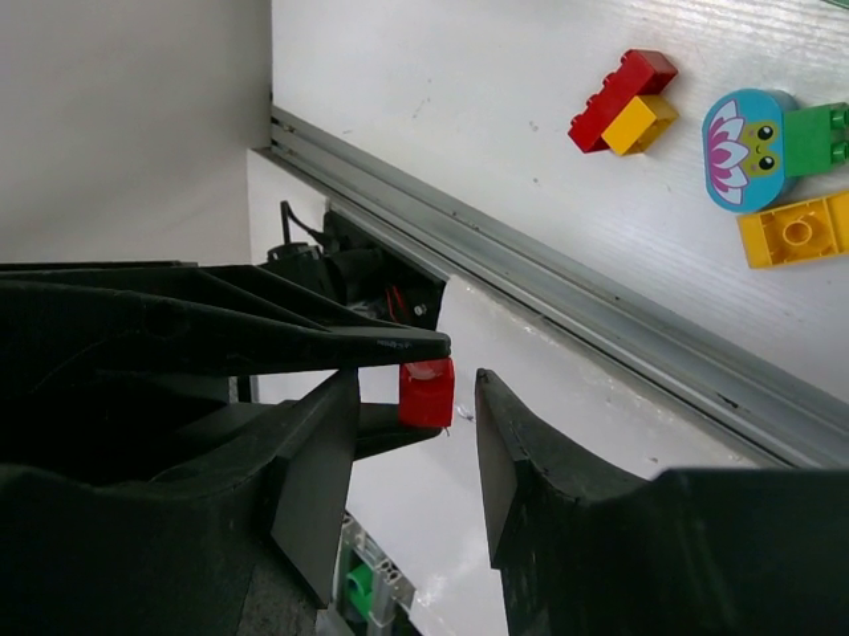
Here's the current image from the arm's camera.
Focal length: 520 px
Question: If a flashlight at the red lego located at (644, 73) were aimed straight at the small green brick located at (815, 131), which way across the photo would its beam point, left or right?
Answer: right

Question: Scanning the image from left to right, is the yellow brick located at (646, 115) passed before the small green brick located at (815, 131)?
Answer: yes

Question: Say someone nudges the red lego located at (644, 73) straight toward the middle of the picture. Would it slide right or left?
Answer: left

